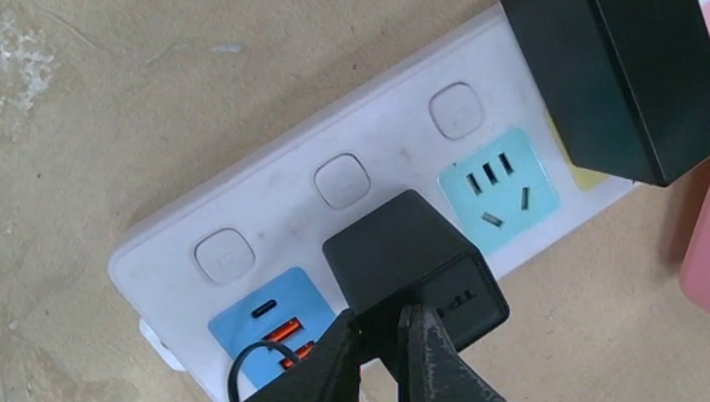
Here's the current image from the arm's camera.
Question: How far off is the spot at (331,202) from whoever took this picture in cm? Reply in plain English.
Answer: Looks like 18.9 centimetres.

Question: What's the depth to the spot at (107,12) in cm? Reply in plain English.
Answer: That's 19.6 centimetres.

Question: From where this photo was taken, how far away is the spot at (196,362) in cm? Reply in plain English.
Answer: Depth: 19.2 centimetres.

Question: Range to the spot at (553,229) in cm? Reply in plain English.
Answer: 20.4 centimetres, roughly.

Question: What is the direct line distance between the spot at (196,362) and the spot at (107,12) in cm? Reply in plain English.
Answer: Approximately 11.1 centimetres.

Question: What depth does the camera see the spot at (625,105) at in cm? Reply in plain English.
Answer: 15.2 centimetres from the camera.

